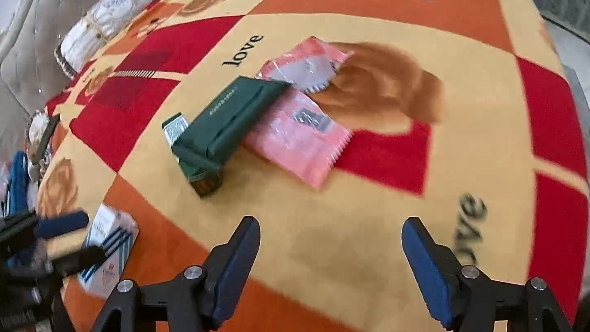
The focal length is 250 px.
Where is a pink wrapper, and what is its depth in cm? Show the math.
Position in the image: (294, 134)
Edges: (280, 166), (317, 105)
Size in pixels = sqrt((317 - 280)^2 + (166 - 105)^2) = 71 px
True size: about 4.9 cm
Depth = focal length * true size / size in pixels = 250 * 4.9 / 71 = 17.3 cm
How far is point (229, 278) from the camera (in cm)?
7.6
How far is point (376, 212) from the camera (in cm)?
14.0
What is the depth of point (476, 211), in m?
0.129
